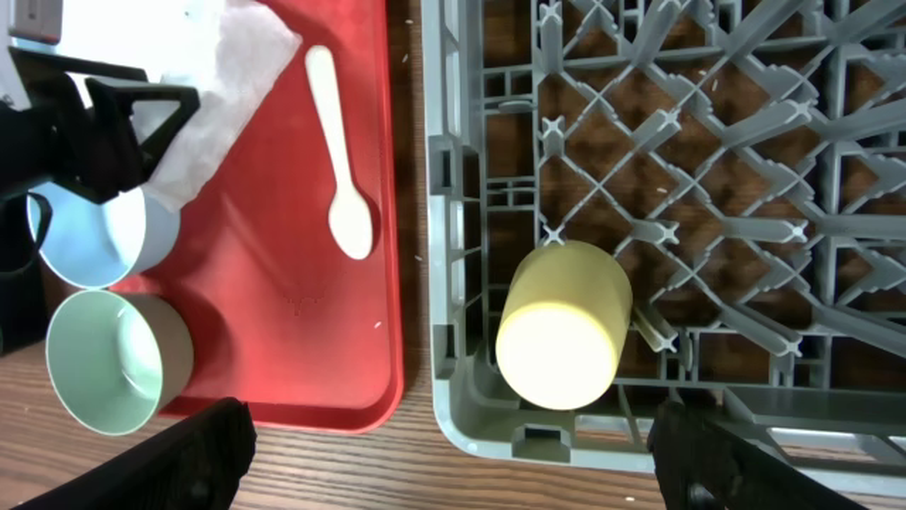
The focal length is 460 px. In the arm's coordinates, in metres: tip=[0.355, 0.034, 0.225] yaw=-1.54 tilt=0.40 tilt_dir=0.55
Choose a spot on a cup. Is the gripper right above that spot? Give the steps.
Cup: at (121, 356)
Where the gripper would land: (507, 302)
Gap right in the picture ≈ -0.358 m
Gap up in the picture ≈ -0.086 m
Picture right, in the arm's axes = (cos(yaw), sin(yaw)) = (cos(-1.54), sin(-1.54)) = (0.031, -1.000)
Picture up, in the arm's axes = (-sin(yaw), cos(yaw)) = (1.000, 0.031)
Move = gap right × picture right + gap up × picture up = -0.358 × (0.031, -1.000) + (-0.086) × (1.000, 0.031) = (-0.097, 0.355) m
Goal = tip + move = (0.355, 0.034) + (-0.097, 0.355) = (0.258, 0.389) m
Length of the move = √((-0.097)² + 0.355²) = 0.368 m
Lined up (within 0.02 m)? 0.368 ≥ 0.02, so no
